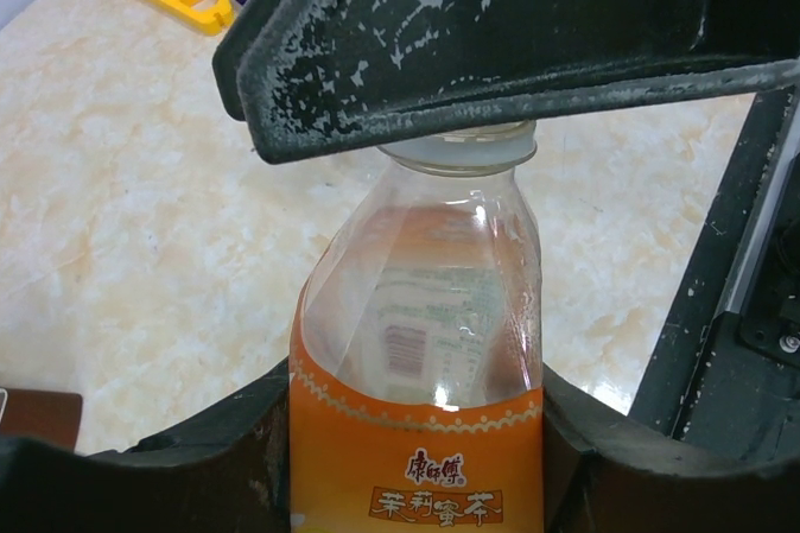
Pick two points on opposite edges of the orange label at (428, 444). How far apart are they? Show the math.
True size ≈ 3.6 cm
Edge pixels: (290, 444), (540, 444)
Size in pixels = 540 - 290 = 250 px
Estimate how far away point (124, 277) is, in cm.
42.4
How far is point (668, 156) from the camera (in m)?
0.464
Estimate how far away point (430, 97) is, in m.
0.071
